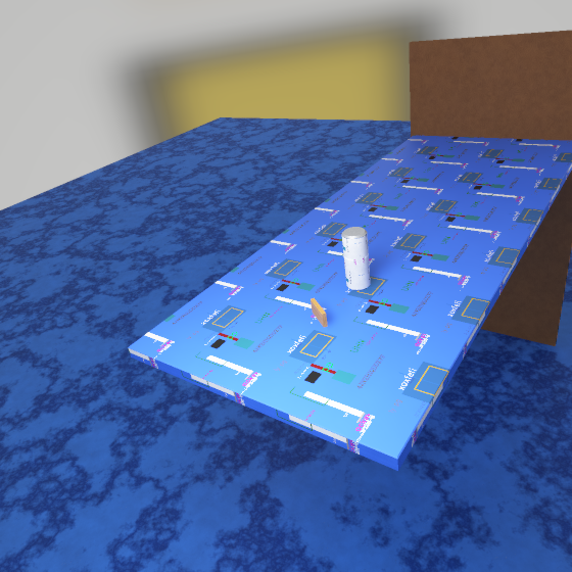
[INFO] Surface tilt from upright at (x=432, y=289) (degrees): 90
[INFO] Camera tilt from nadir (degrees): 59
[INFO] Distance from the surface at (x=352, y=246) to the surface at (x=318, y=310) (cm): 16
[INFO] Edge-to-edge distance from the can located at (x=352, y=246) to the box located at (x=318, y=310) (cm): 10
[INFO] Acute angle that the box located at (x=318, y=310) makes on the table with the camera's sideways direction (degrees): 71
